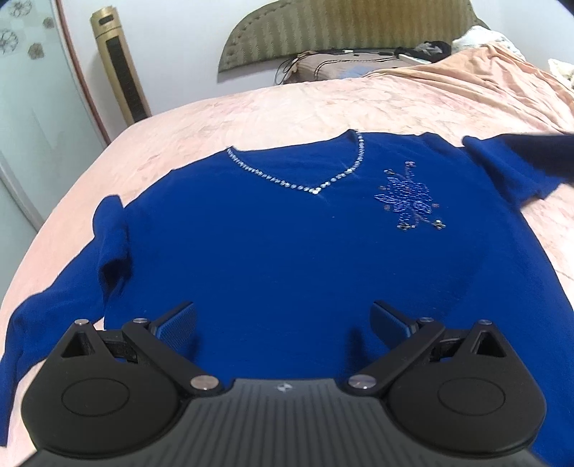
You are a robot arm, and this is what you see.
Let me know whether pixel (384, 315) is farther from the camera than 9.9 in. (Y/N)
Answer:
N
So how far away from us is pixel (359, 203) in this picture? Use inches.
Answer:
Maybe 10.1 in.
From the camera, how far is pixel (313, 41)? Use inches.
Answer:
Somewhere near 45.2 in.
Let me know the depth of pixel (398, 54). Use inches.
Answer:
Depth: 38.3 in.
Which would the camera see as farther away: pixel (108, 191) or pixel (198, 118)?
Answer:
It would be pixel (198, 118).
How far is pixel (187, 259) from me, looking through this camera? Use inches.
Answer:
Looks like 9.3 in.
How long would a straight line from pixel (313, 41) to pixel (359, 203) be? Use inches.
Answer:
53.1 in
